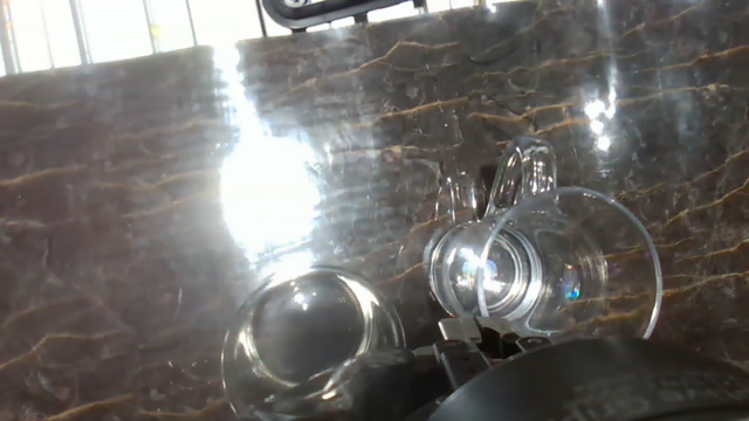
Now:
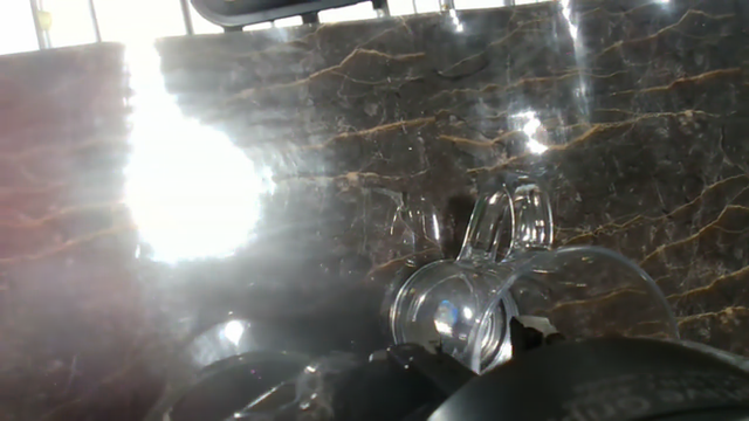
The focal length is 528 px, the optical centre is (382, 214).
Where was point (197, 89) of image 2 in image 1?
[270, 80]
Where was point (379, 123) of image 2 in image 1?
[419, 104]
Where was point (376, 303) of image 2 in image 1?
[418, 255]
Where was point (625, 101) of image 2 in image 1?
[648, 78]
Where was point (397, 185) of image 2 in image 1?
[434, 156]
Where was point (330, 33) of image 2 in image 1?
[377, 30]
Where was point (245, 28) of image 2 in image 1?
[308, 29]
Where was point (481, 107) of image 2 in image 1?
[510, 87]
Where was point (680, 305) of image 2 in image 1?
[703, 266]
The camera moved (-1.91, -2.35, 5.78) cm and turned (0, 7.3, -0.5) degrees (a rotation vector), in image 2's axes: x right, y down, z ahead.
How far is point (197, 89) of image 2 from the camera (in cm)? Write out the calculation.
Same point in image 1: (270, 80)
Lens distortion: small
Without the rotation = (270, 80) rotated by (0, -7.3, 0.5) degrees = (199, 74)
Disparity in y = 74 - 89 = -15 px
Pixels from centre = 74 - 214 = -140 px
Depth = (focal length * move down - pixels from centre * move ahead) / disparity = (528 * (-2.35) - (-140) * 5.78) / (-15) = (-1240.8 - (-809.2)) / (-15) = -431.6 / (-15) = 28.8 cm
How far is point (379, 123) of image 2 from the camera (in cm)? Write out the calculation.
Same point in image 1: (419, 104)
Lens distortion: small
Without the rotation = (419, 104) rotated by (0, -7.3, 0.5) degrees = (353, 104)
Disparity in x = 353 - 379 = -26 px
Pixels from centre = 353 - 382 = -29 px
Depth = (focal length * move right - pixels from centre * move ahead) / disparity = (528 * (-1.91) - (-29) * 5.78) / (-26) = (-1008.48 - (-167.62)) / (-26) = -840.86 / (-26) = 32.3 cm
